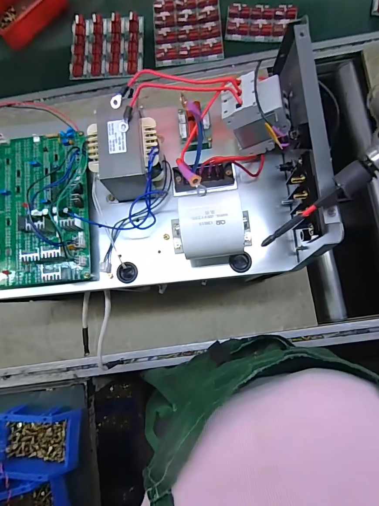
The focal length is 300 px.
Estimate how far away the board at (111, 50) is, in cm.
74.9
